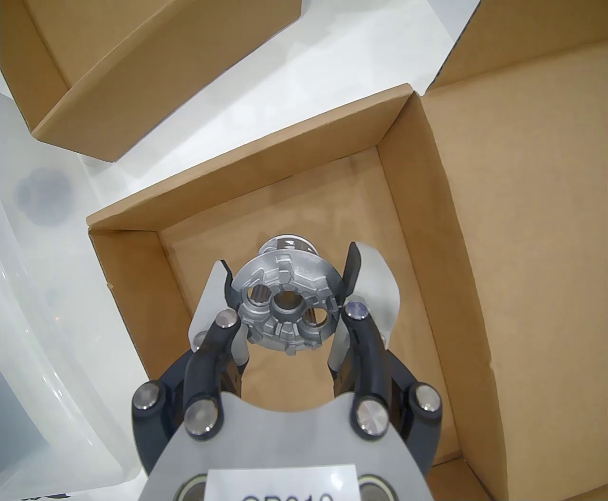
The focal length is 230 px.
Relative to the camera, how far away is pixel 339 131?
0.131 meters

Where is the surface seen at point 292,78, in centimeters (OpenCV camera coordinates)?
(-0.5, -14.4, 18.7)

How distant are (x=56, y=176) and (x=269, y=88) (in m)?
0.231

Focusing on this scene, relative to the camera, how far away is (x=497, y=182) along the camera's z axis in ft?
0.375

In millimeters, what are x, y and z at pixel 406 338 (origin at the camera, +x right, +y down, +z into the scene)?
(95, 81, 197)

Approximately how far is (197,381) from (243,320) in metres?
0.048

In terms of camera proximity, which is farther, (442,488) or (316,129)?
(442,488)

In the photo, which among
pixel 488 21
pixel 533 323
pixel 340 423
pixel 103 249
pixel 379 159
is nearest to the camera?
pixel 340 423

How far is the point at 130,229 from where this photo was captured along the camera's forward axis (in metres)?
0.171

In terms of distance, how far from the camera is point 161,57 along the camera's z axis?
0.451ft

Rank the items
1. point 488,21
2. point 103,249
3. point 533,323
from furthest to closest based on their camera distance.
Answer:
point 103,249, point 533,323, point 488,21

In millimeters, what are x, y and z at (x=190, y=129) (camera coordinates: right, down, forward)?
(-95, -105, 197)

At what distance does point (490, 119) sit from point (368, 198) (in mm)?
93

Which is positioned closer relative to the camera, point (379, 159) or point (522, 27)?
point (522, 27)

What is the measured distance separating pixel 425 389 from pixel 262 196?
0.170 m

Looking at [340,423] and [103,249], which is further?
[103,249]

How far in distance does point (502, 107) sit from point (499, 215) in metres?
0.056

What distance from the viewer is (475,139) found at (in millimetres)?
113

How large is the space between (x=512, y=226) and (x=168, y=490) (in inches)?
6.75

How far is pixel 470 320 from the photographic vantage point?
0.135 m

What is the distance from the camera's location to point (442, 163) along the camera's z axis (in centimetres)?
11.7

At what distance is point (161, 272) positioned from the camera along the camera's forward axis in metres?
0.194

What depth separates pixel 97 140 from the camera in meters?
0.167
